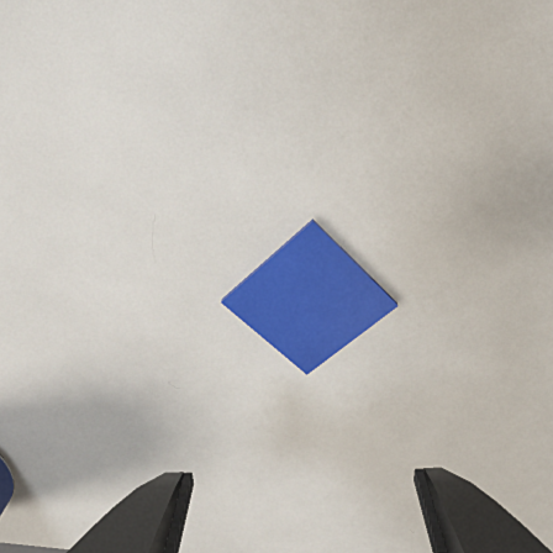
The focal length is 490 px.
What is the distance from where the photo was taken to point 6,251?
0.728ft

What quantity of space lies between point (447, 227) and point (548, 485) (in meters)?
0.179

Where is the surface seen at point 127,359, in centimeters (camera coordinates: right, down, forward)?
(-7.4, 4.1, 24.8)

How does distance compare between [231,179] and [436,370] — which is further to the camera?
[436,370]

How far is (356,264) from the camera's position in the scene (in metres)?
0.214

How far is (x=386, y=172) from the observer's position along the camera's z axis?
198mm

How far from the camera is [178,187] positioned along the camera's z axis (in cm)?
20.5

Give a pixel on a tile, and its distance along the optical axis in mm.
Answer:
(309, 299), 224 mm

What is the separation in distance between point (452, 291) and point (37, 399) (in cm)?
21.6

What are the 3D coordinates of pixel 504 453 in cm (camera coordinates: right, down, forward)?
(12.6, 9.8, 27.0)

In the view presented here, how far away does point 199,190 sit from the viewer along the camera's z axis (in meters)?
0.205

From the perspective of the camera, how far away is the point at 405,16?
0.171 metres

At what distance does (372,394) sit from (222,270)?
0.102 metres

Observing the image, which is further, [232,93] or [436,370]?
[436,370]

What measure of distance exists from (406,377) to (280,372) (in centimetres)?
6.4

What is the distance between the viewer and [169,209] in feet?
0.688

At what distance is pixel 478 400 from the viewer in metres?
0.253
